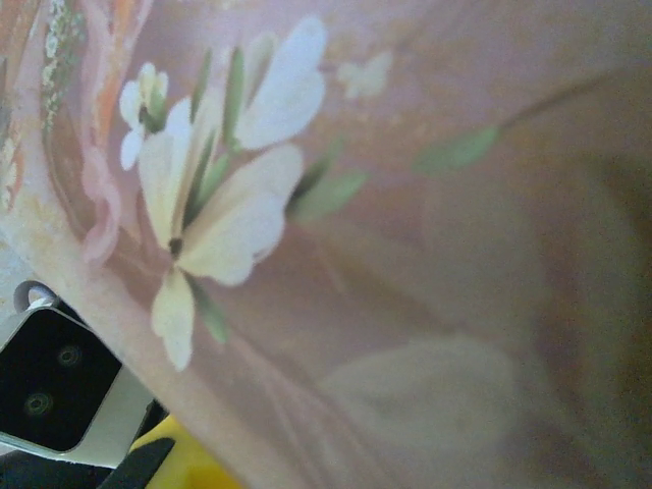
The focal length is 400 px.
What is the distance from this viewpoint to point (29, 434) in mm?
132

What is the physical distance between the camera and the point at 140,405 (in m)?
0.165

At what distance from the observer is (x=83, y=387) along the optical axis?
0.146m

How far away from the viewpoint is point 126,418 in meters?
0.159

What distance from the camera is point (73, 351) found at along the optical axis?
146 millimetres

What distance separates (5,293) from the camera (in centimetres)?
52.2

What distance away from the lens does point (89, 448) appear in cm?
14.6

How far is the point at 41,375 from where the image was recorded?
5.38 inches

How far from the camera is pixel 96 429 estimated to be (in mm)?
149

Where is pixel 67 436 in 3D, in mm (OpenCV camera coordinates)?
(-94, 70, 141)
